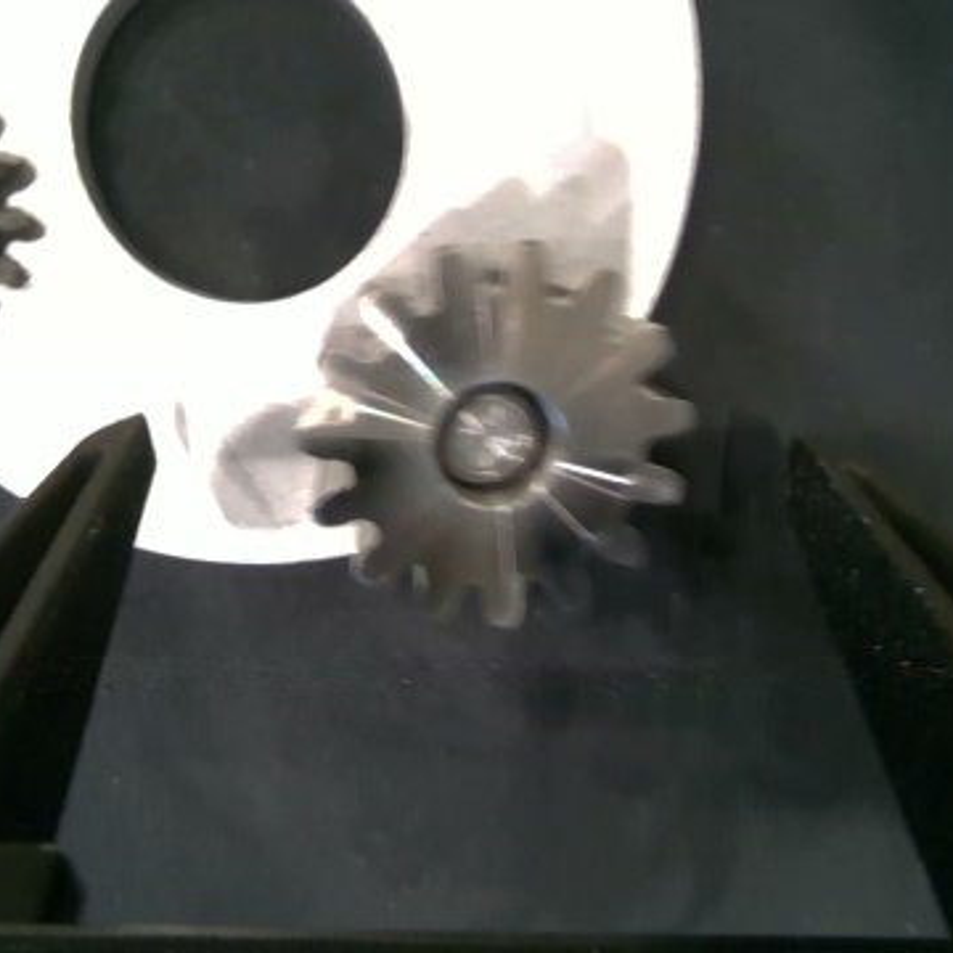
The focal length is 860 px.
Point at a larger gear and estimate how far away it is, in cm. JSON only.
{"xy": [493, 419], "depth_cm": 10.9}
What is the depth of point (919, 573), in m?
0.096
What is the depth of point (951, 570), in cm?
9.7
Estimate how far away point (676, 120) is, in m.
0.134
